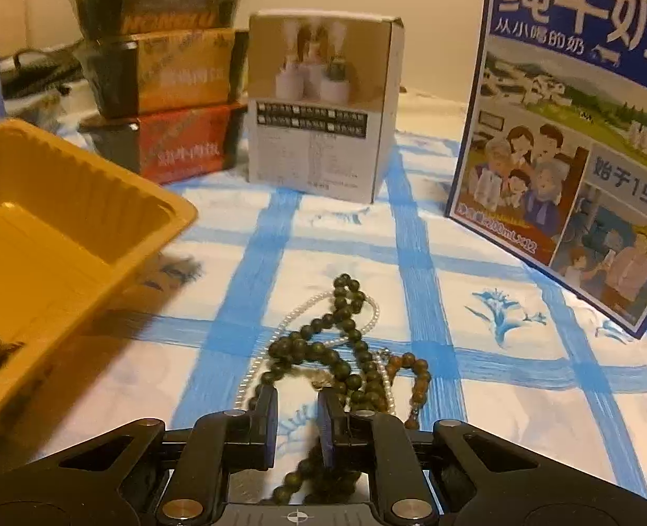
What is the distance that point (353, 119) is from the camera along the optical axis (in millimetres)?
338

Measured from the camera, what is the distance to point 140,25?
0.970ft

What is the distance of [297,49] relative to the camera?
317 mm

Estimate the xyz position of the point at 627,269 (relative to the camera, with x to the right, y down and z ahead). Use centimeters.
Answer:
(24.2, -0.2, 24.2)

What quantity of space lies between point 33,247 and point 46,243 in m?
0.011

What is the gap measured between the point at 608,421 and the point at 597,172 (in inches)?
7.20

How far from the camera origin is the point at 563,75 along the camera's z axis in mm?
239

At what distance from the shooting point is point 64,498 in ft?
0.151

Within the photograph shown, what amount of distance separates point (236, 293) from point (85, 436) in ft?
0.426

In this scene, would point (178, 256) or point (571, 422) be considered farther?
point (178, 256)

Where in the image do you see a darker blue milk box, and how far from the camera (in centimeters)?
(580,150), 25.1 centimeters

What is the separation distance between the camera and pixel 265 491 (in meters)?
0.138

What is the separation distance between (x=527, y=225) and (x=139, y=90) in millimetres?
382

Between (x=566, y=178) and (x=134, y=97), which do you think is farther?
(x=134, y=97)

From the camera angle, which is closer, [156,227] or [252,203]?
[156,227]

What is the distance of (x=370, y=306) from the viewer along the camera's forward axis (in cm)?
24.7

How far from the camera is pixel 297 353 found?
20.0cm

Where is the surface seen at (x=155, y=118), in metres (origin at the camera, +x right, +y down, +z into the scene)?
(-0.165, -0.150, 0.349)
